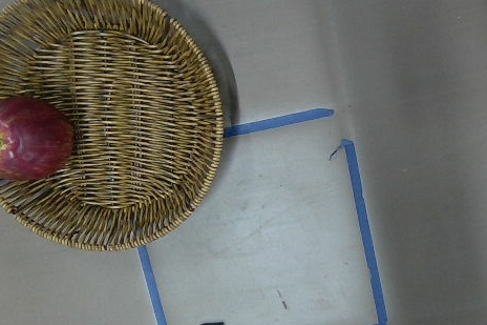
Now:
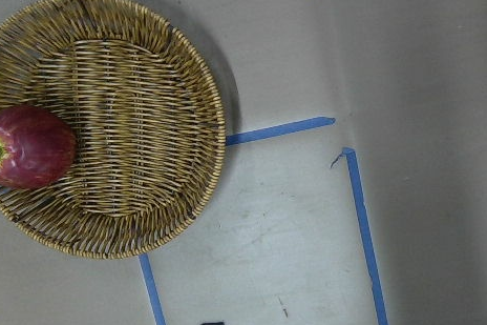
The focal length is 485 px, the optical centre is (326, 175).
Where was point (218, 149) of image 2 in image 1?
[217, 141]
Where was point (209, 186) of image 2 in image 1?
[207, 178]
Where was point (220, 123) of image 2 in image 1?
[218, 115]
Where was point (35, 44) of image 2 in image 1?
[31, 35]
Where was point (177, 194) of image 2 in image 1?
[176, 185]
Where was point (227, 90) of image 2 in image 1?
[225, 82]
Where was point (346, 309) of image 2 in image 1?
[345, 301]
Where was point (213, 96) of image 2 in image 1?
[211, 87]
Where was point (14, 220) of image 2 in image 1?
[12, 212]
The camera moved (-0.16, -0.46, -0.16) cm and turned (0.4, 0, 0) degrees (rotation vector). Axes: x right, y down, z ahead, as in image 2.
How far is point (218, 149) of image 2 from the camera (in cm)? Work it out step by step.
In image 1: (217, 141)
Lens distortion: small
With the camera's turn undone = (217, 141) rotated by (-0.4, 0, 0) degrees = (217, 144)
Shift in y = 144 - 149 = -5 px, too small to triangulate
Depth by eye ~ 45.7 cm
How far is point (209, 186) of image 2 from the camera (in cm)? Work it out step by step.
In image 1: (207, 178)
Lens distortion: small
With the camera's turn undone = (207, 178) rotated by (-0.4, 0, 0) degrees = (207, 181)
Shift in y = 181 - 186 = -5 px, too small to triangulate
Depth by eye ~ 46.2 cm
